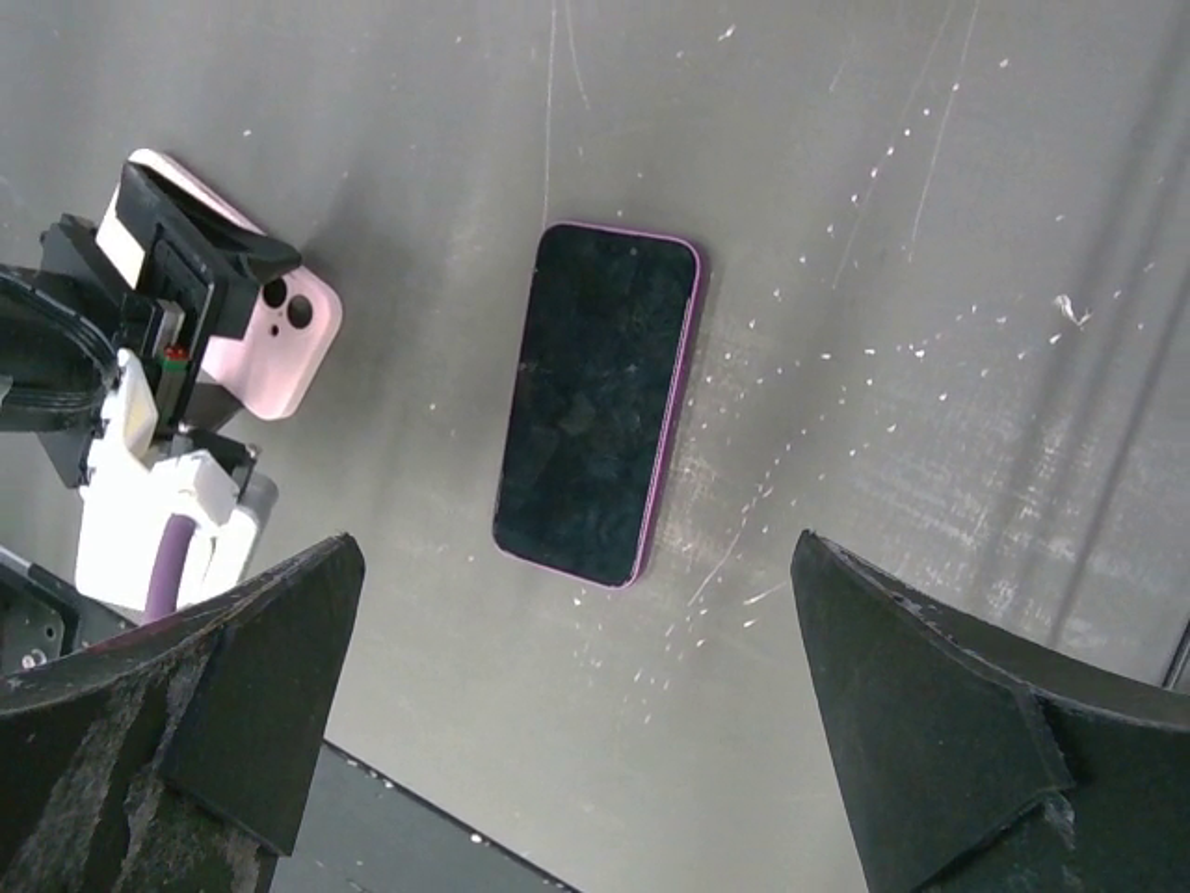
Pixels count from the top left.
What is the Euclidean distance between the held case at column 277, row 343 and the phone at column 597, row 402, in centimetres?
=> Estimated: 16.9 centimetres.
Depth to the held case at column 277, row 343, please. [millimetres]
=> I'd estimate 356 millimetres.
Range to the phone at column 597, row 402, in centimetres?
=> Approximately 30.2 centimetres.
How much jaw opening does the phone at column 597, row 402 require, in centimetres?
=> roughly 7.1 centimetres
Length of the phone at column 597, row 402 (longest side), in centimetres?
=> I'd say 14.5 centimetres.
